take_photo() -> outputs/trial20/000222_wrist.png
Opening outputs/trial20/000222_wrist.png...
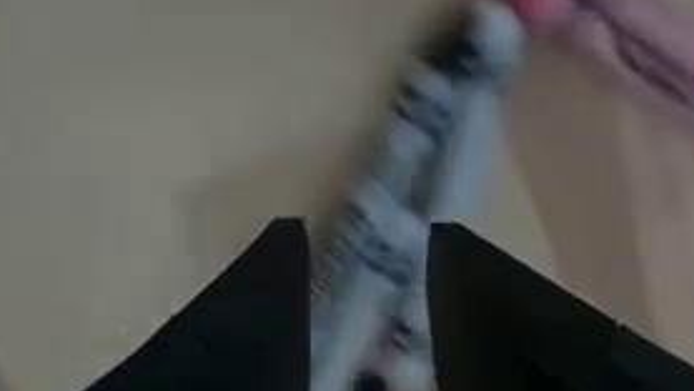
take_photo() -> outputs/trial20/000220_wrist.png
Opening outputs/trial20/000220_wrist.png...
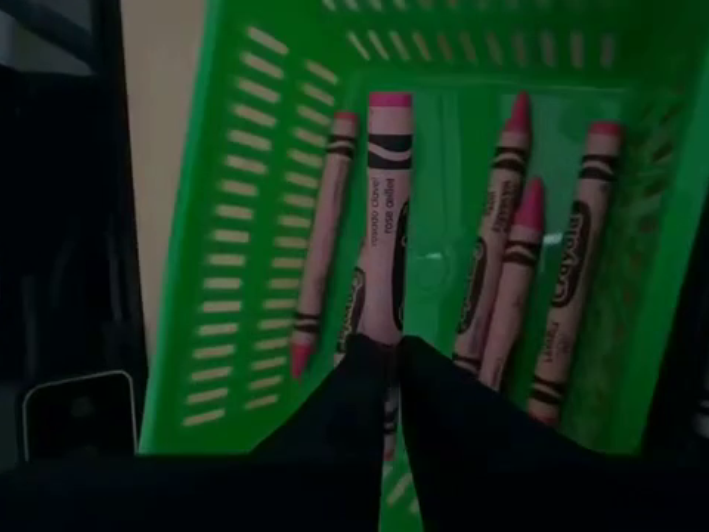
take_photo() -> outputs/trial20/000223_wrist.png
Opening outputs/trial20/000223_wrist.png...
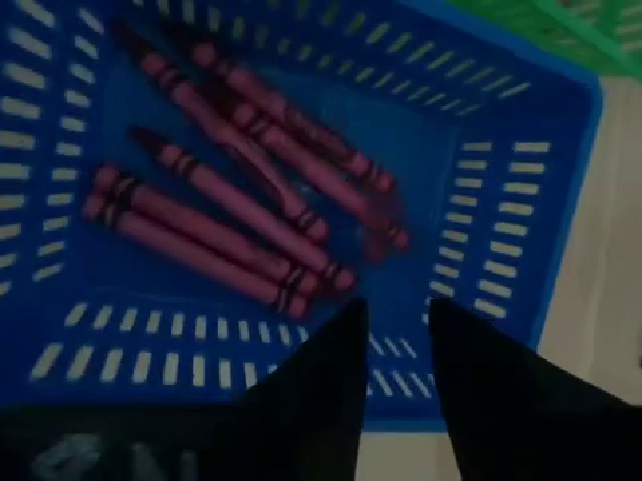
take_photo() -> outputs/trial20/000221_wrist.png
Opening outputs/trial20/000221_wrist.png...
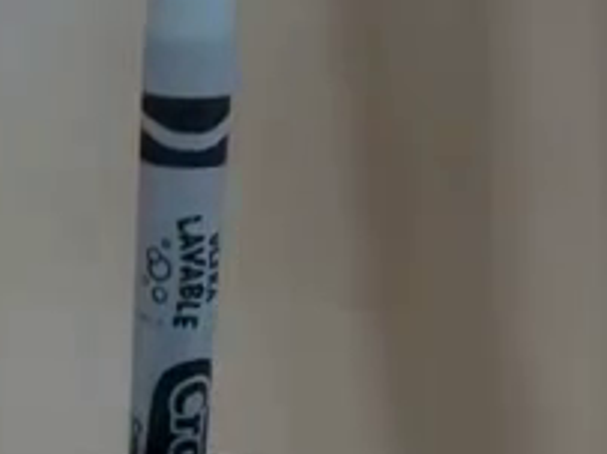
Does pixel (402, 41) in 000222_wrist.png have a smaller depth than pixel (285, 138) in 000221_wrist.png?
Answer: Yep
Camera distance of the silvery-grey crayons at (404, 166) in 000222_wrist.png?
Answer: 16.1 centimetres
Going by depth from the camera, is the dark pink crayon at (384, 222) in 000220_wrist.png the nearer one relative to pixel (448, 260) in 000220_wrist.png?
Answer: Yep
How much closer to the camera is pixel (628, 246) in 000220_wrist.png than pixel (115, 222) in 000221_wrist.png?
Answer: 8.4 centimetres
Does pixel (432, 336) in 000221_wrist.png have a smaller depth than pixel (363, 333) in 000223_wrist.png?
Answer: Nope
